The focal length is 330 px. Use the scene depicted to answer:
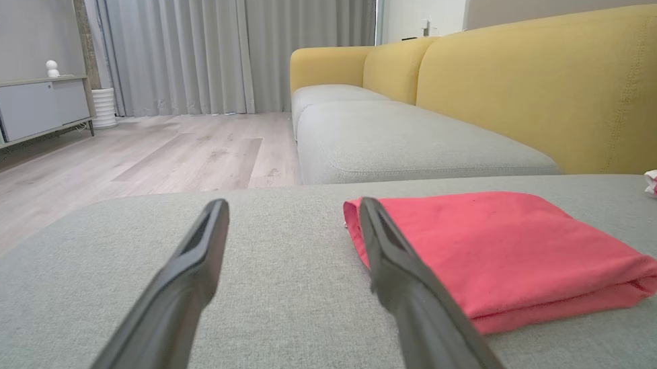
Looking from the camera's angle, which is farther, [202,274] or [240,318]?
[240,318]

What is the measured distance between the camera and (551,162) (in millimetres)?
800

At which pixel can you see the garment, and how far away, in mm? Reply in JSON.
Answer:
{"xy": [500, 255], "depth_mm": 269}

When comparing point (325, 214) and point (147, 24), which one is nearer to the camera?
point (325, 214)

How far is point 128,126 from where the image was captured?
9.433ft

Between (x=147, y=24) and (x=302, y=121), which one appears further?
(x=147, y=24)

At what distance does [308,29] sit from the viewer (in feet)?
11.365

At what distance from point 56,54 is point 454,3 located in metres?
3.092

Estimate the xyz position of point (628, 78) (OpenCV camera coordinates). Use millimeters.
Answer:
(611, -217, 707)

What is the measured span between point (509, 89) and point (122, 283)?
44.11 inches

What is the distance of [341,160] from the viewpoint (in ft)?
2.529

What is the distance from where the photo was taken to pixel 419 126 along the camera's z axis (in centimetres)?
100.5

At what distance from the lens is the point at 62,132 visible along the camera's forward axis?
97.67 inches

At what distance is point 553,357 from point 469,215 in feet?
0.416

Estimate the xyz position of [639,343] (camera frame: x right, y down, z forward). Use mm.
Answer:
(210, 108, 232)

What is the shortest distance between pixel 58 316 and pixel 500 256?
1.137 feet

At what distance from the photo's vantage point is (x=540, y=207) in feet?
1.084

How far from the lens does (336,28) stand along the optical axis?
137.82 inches
